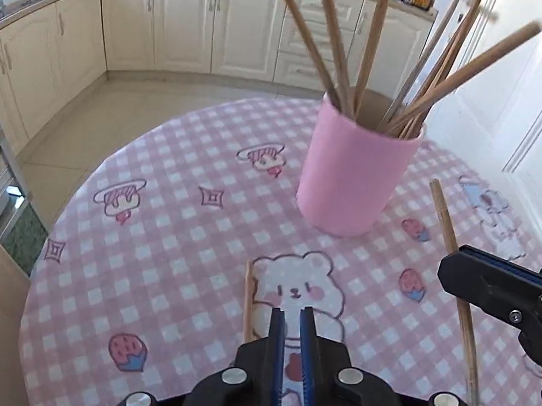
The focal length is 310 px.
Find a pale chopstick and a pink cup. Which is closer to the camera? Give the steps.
Pale chopstick: at (465, 315), depth ~ 12.2 cm
Pink cup: at (354, 166), depth ~ 20.8 cm
Compare the depths: 12.2 < 20.8
Closer: pale chopstick
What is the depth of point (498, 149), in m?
0.520
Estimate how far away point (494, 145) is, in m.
0.530
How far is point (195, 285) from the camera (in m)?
0.218
